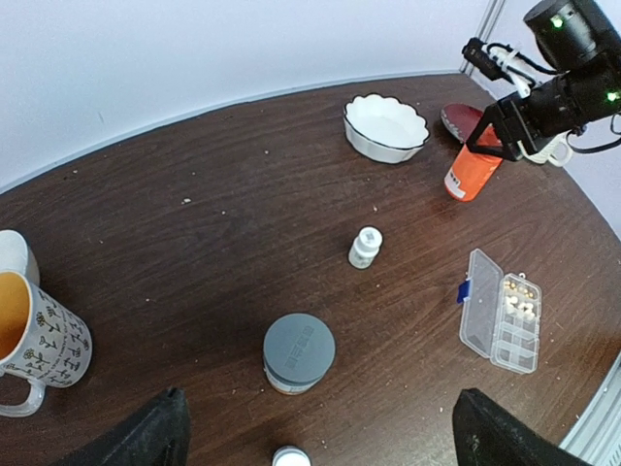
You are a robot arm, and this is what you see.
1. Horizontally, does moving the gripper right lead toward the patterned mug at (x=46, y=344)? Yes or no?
no
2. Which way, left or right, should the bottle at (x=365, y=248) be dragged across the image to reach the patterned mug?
left
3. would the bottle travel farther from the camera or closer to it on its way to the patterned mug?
closer
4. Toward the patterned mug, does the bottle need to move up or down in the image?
down
